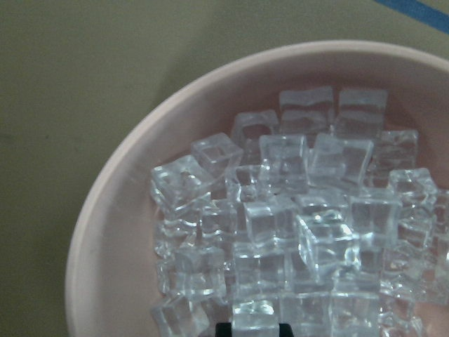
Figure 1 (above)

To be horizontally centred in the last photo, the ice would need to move left.
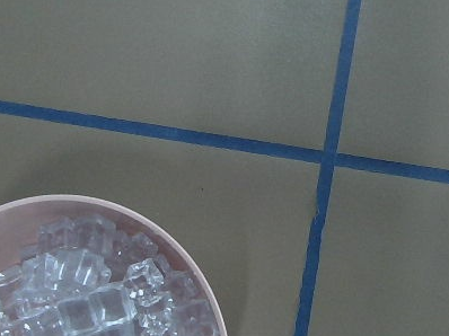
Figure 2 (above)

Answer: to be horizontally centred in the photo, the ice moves right.
